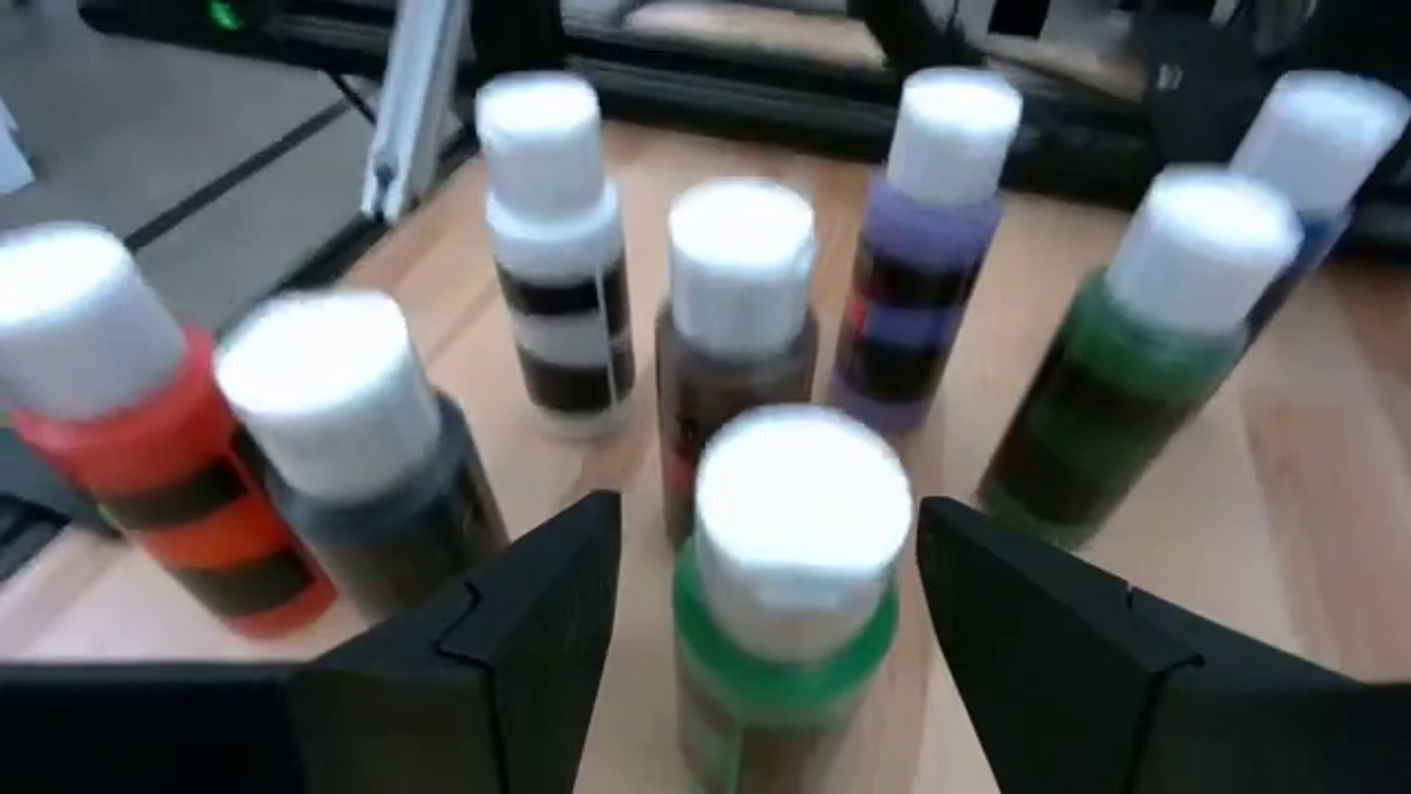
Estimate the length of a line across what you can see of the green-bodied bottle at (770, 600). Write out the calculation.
Real size ≈ 3.2 cm
Edge pixels: (672, 588), (898, 617)
Size in the image = sqrt((898 - 672)^2 + (617 - 588)^2) = 228 px
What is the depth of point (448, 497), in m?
0.120
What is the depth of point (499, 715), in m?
0.061
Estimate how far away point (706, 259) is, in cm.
12.3
